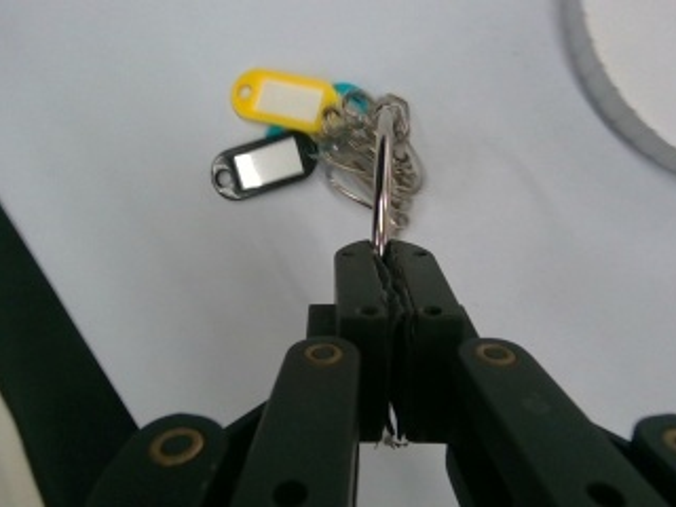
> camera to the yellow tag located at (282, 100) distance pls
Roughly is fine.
Estimated at 19 cm.
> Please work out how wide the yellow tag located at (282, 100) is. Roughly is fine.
Around 2 cm across.
